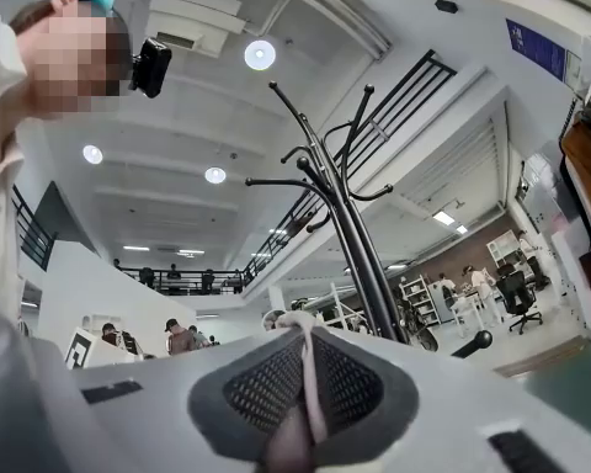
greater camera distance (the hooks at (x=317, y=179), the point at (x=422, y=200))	point at (x=422, y=200)
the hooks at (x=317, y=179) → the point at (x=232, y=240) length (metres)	8.82
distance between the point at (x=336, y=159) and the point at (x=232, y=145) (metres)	3.42
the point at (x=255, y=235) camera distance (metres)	7.58
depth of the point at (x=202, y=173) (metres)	5.57
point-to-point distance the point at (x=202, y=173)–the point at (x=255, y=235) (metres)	3.17
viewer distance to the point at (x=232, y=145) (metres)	5.05
